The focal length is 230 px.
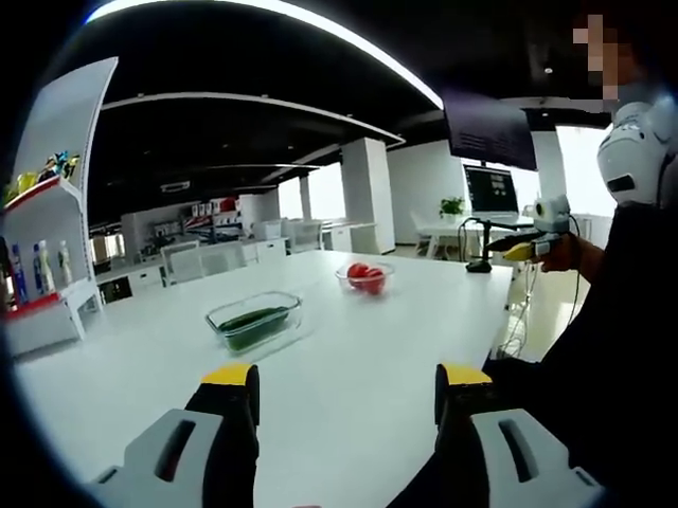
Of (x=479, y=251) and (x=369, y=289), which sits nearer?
(x=369, y=289)

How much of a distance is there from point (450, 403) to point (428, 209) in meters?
5.037

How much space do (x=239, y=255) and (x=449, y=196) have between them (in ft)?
14.200

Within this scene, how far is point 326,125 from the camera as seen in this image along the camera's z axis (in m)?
3.676

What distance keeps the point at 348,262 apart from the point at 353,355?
685 mm

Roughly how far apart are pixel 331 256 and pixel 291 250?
5.889 feet

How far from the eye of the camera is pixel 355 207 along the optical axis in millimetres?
4681

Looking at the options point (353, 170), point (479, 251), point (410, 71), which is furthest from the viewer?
point (353, 170)

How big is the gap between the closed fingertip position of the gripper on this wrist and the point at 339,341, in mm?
289

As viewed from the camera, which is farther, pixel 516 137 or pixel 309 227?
pixel 309 227

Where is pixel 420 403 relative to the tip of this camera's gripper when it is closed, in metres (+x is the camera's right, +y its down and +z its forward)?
(0.092, 0.126, 0.097)

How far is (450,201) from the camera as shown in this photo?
2.709m

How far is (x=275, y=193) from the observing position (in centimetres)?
620.7

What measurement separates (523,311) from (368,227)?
3192mm

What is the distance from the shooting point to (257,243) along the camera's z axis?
246.5 centimetres

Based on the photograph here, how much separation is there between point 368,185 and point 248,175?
140.02 inches

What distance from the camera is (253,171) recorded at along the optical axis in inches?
216.68

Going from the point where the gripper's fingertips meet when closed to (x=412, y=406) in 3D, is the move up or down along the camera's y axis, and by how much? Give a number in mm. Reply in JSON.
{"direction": "down", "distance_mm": 128}

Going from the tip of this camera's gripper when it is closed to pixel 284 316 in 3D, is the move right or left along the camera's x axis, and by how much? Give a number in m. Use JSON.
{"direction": "left", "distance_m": 0.118}

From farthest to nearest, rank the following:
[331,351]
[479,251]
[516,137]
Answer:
[479,251], [516,137], [331,351]

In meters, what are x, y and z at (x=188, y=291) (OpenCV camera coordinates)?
(-0.664, 0.139, 0.766)

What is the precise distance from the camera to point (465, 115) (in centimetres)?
69.5

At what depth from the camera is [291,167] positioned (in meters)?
5.593

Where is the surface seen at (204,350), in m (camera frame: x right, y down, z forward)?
(-0.284, 0.186, 0.359)

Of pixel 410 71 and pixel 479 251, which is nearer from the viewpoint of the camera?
pixel 410 71

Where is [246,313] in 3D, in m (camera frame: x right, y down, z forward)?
(-0.215, 0.119, 0.441)

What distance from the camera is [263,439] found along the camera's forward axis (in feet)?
0.573
